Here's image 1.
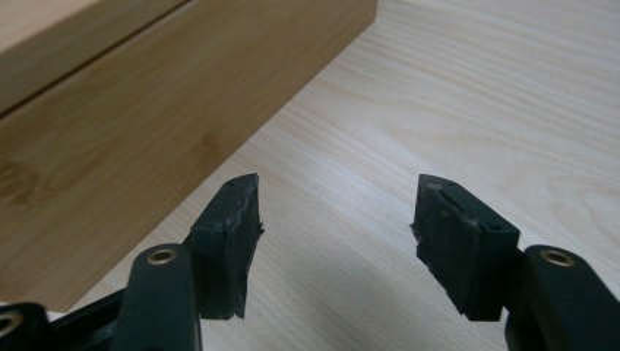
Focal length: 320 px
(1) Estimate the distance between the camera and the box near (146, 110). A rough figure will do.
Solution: 4 inches.
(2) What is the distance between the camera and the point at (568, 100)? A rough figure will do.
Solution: 7 inches.
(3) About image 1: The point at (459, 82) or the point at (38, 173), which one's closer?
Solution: The point at (38, 173).
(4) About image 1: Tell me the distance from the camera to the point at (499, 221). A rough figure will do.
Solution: 3 inches.
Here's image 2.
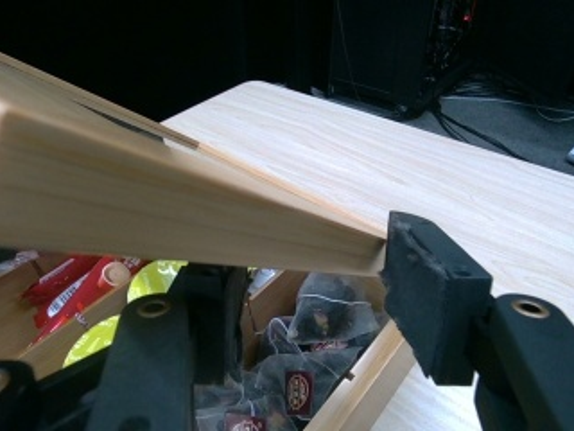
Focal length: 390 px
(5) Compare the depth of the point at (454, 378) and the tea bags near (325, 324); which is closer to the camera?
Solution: The point at (454, 378).
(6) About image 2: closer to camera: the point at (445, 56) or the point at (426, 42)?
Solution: The point at (426, 42).
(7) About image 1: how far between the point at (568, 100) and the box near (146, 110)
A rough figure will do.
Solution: 8 inches.
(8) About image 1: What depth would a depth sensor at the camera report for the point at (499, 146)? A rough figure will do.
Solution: 6 inches.
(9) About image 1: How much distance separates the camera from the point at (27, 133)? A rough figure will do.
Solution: 3 inches.
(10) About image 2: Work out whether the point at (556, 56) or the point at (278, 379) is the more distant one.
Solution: The point at (556, 56).
